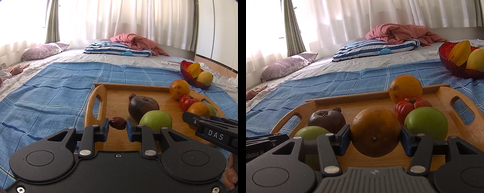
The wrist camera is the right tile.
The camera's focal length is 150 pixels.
What's the depth of the spot at (452, 3) in this frame in cm?
Its depth is about 121.9 centimeters.
What's the depth of the orange near (376, 132) in this frame in cm?
Its depth is about 11.5 centimeters.
What's the depth of the green apple near (426, 123) in this frame in cm?
Its depth is about 15.7 centimeters.
What's the depth of the red bowl near (456, 66) in this frame in cm?
Its depth is about 38.5 centimeters.
What's the depth of the spot at (285, 21) in this frame in cm?
Its depth is about 139.6 centimeters.
What's the depth of the spot at (272, 58) in this frame in cm?
Its depth is about 132.5 centimeters.
